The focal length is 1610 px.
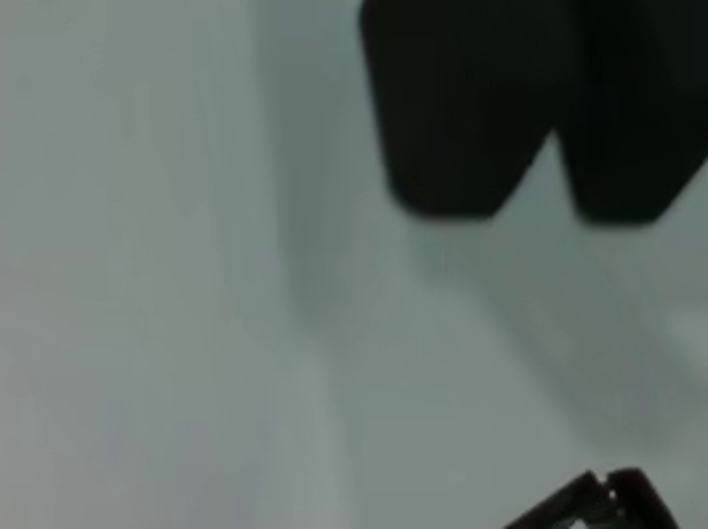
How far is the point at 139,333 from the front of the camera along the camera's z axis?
264mm

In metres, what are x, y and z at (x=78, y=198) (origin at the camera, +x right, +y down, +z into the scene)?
(-0.046, -0.011, 0.274)

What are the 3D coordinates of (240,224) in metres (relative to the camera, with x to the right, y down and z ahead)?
(-0.019, -0.007, 0.272)

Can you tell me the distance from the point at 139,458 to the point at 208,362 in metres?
0.019

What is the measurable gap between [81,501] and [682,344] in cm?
9.9

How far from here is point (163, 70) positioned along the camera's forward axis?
28.5 centimetres

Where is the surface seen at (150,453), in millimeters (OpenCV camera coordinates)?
(-32, 29, 256)

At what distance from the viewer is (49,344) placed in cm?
26.3

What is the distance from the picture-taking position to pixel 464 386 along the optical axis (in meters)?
0.261

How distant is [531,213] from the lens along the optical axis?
0.898 ft

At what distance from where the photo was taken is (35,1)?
0.290m

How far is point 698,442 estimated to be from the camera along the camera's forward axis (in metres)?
0.256

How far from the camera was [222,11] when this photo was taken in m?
0.290

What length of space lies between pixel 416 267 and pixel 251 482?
0.045 meters

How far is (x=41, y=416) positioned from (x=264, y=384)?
0.035 meters

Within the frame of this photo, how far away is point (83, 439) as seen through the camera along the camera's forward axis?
257 millimetres

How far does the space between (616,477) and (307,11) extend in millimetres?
101

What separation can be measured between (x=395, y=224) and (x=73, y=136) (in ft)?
0.187
